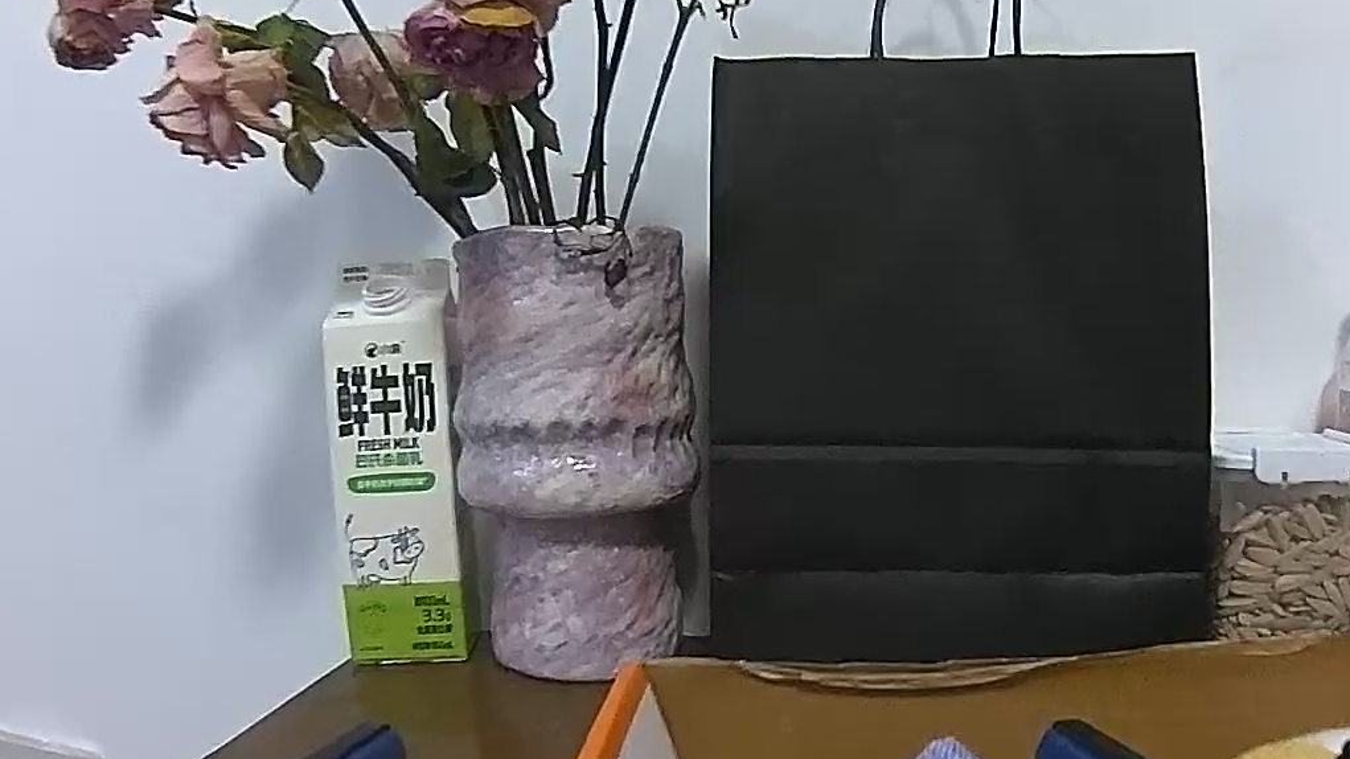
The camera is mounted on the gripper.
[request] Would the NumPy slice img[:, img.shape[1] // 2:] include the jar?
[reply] Yes
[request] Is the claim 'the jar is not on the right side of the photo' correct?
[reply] No
